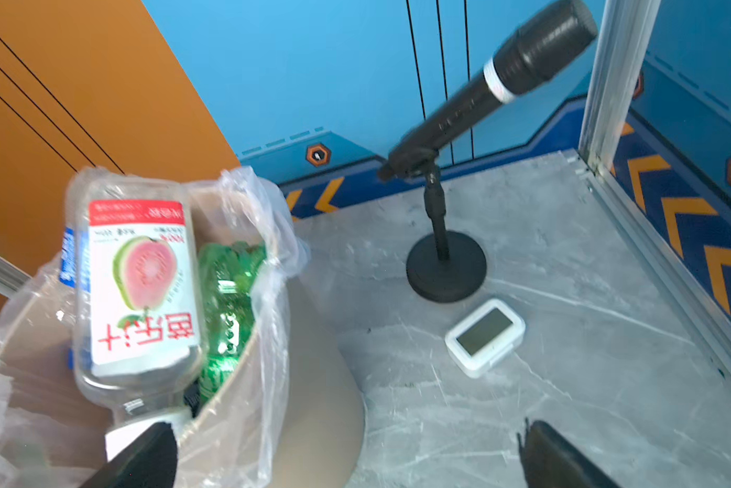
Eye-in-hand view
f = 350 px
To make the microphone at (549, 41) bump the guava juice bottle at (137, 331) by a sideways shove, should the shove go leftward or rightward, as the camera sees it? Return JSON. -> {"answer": "leftward"}
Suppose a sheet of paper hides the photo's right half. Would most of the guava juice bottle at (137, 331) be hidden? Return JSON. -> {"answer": "no"}
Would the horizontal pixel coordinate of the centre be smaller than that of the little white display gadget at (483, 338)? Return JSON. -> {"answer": "yes"}
